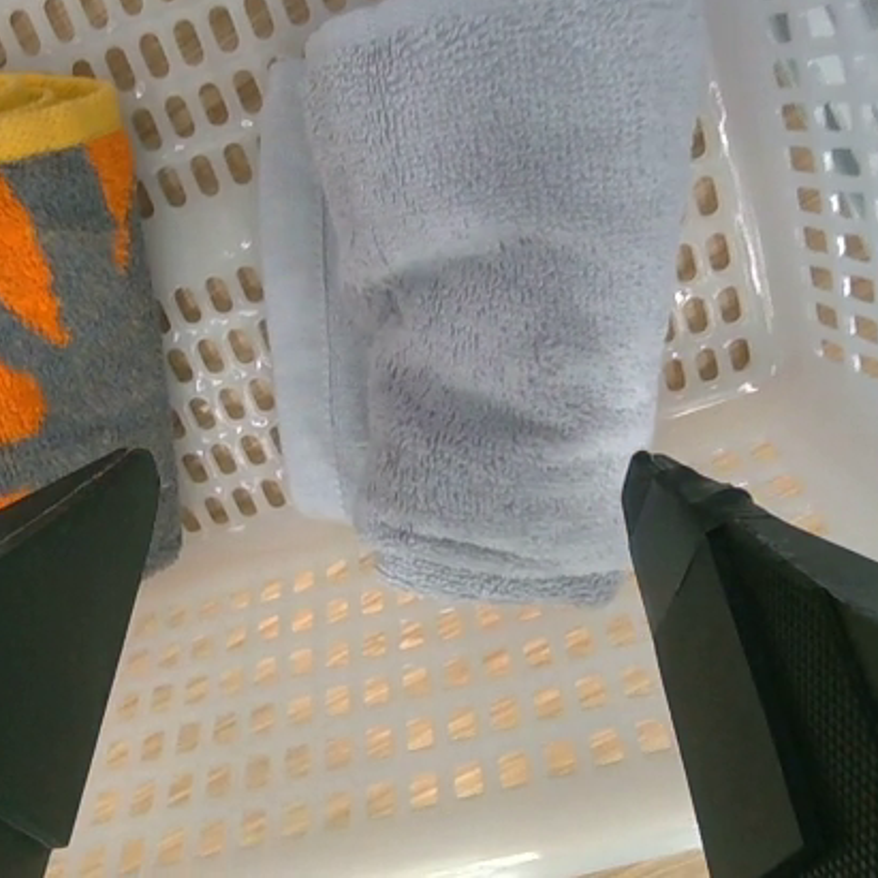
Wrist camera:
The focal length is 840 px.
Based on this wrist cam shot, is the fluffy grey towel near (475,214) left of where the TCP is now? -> Nope
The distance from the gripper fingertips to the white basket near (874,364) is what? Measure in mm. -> 134 mm
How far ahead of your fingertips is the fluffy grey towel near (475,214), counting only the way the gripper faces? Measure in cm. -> 4.8 cm
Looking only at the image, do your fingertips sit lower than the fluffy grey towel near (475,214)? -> Yep
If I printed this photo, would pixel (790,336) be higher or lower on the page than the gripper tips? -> Higher
